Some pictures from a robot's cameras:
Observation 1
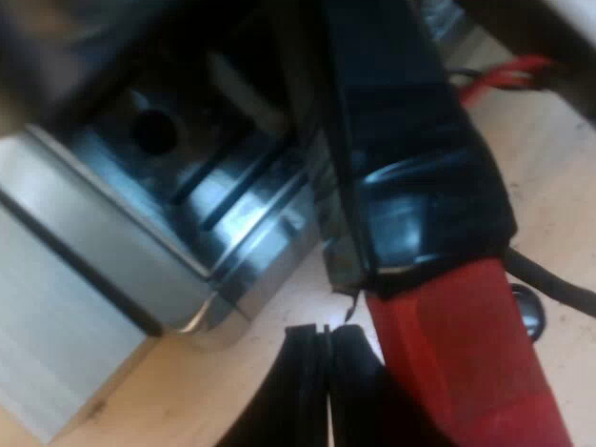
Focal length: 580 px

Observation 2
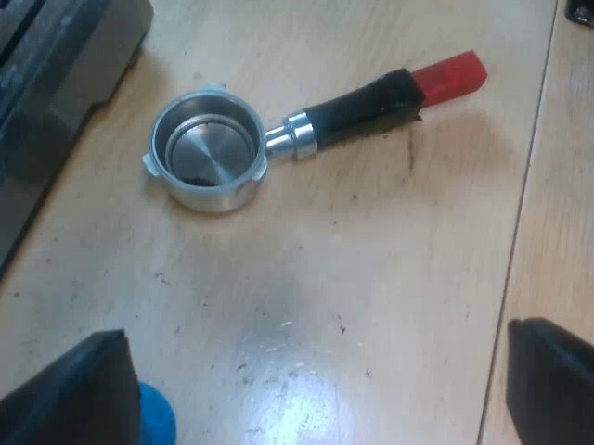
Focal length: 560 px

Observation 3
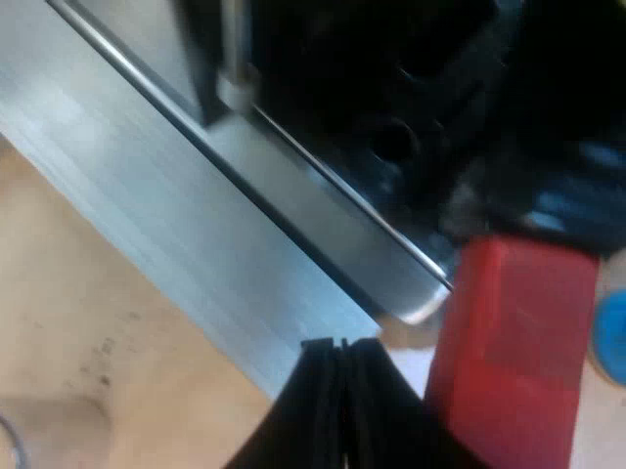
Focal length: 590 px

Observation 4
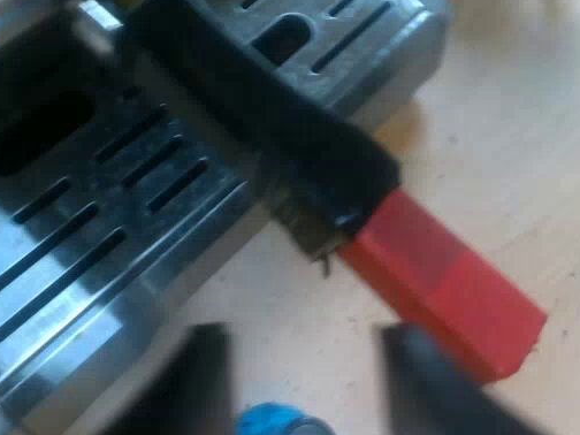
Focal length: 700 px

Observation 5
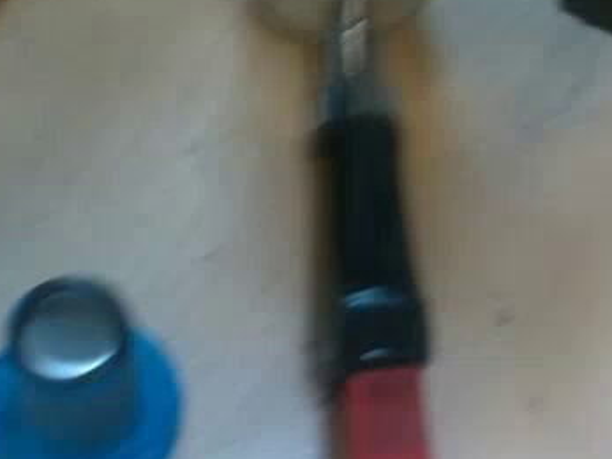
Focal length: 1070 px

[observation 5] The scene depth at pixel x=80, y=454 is 25.3 centimetres.
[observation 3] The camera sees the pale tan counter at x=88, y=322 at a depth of 27.3 centimetres.
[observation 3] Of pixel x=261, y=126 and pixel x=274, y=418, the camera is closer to pixel x=274, y=418.
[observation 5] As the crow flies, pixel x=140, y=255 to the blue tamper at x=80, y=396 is 8.7 centimetres.
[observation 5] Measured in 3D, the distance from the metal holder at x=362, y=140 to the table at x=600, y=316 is 8.8 centimetres.
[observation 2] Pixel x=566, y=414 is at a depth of 9.6 centimetres.
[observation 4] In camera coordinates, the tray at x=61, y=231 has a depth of 28.4 centimetres.
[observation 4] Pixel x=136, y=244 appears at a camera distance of 29.0 centimetres.
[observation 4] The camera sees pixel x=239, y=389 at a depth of 33.3 centimetres.
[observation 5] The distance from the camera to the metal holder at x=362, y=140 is 29.1 centimetres.
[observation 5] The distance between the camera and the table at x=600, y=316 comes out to 30.9 centimetres.
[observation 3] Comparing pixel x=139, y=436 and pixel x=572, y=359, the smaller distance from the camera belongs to pixel x=572, y=359.
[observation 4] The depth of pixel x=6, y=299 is 26.9 centimetres.
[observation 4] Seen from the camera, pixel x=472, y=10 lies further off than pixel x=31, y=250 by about 18.2 centimetres.
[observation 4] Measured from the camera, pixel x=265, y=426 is 30.5 centimetres away.
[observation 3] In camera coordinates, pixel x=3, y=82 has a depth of 23.6 centimetres.
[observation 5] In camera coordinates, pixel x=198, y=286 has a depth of 29.5 centimetres.
